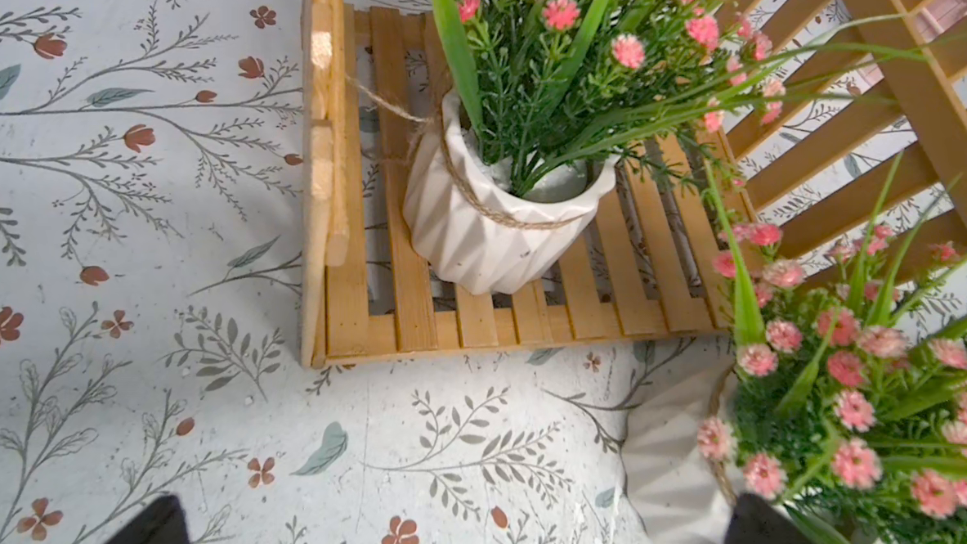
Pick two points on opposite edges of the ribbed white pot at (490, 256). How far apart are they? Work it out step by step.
Real size ~ 8.3 cm
Edges: (410, 171), (576, 237)
Size in pixels = sqrt((576 - 410)**2 + (237 - 171)**2) = 179 px
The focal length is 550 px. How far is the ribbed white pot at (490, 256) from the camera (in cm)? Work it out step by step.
Distance = focal length * real size / size in pixels = 550 * 8.3 / 179 = 25.5 cm
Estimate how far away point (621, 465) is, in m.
0.290
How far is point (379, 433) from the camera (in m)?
0.266
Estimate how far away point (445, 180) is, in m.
0.238
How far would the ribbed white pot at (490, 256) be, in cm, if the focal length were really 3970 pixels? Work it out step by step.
Distance = focal length * real size / size in pixels = 3970 * 8.3 / 179 = 184.1 cm
